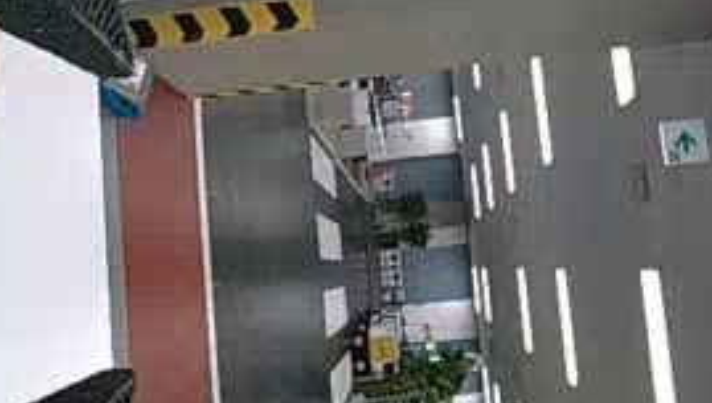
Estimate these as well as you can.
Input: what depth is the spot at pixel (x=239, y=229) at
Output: 3.81m
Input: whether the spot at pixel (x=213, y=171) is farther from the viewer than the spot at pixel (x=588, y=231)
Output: nope
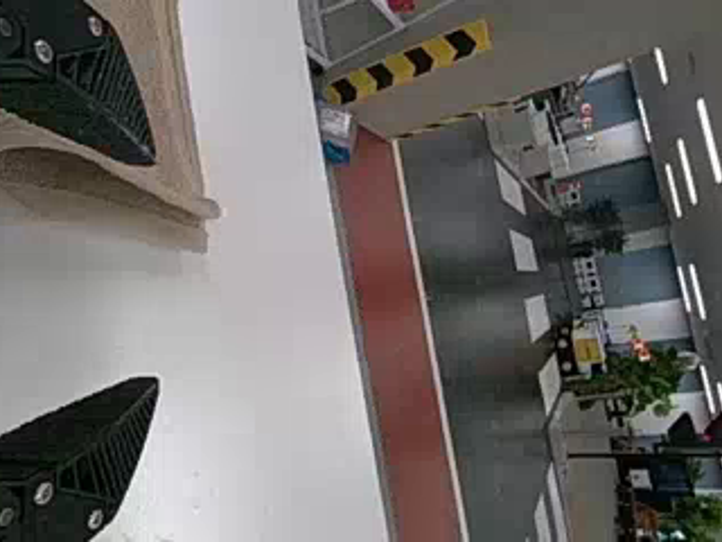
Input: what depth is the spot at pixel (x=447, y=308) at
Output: 3.54m
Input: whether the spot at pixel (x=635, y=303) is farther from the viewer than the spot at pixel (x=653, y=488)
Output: yep
